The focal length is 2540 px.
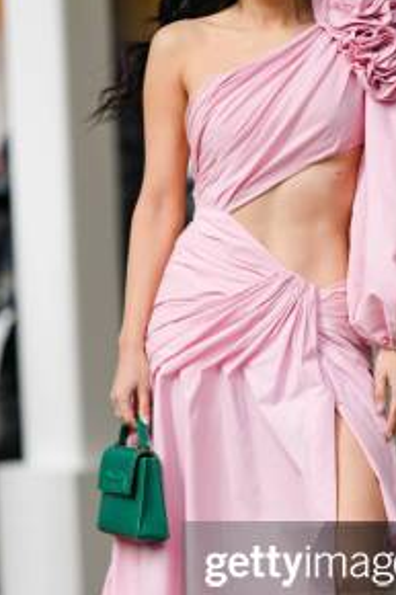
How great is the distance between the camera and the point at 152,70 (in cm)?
487

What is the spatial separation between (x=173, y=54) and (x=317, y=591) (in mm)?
1053

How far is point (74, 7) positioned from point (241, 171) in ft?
12.5

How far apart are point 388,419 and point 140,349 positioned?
51cm

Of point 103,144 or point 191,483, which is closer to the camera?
point 191,483

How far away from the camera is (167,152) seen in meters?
4.89

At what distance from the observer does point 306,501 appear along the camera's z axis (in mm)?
4744

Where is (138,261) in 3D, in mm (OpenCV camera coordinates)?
(-115, -69, 4920)

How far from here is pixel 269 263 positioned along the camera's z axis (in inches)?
187

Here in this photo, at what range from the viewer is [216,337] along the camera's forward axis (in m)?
4.76

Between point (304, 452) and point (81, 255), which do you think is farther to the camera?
point (81, 255)

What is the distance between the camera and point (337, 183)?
4784mm

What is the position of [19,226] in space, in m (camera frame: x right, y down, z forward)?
(-0.60, -0.24, 8.56)

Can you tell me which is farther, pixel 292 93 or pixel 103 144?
pixel 103 144

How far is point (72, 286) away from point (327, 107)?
3734mm

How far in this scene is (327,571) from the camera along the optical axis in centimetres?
473

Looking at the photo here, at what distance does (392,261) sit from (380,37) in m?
0.42

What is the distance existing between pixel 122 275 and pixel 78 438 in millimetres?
970

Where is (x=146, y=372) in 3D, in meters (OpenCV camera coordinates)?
(-0.10, 0.14, 4.91)

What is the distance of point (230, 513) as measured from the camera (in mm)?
4772

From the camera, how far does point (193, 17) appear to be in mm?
4963
